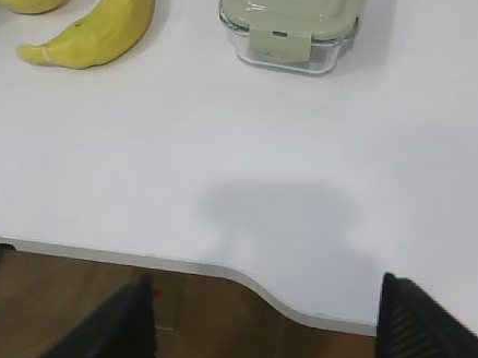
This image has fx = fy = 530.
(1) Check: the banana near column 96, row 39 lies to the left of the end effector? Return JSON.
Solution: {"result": true}
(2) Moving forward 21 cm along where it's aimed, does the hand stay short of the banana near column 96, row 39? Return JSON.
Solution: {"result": true}
